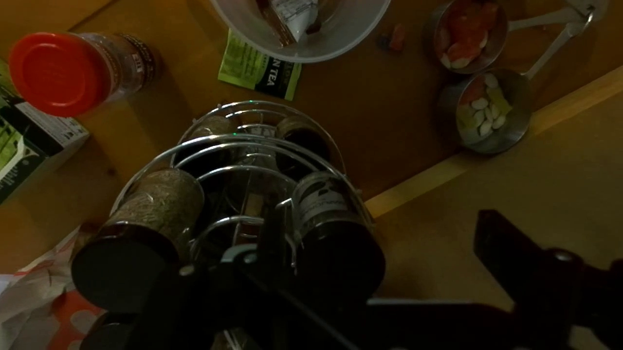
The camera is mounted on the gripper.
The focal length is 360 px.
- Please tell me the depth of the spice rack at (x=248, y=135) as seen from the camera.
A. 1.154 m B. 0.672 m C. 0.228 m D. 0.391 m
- C
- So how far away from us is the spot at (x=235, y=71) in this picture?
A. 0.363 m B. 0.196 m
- A
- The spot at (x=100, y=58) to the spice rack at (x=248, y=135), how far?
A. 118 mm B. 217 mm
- A
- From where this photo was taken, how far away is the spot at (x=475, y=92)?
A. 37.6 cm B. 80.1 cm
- A
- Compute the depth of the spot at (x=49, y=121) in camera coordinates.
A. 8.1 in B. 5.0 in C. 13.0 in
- C
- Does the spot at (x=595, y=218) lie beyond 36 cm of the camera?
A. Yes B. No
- B
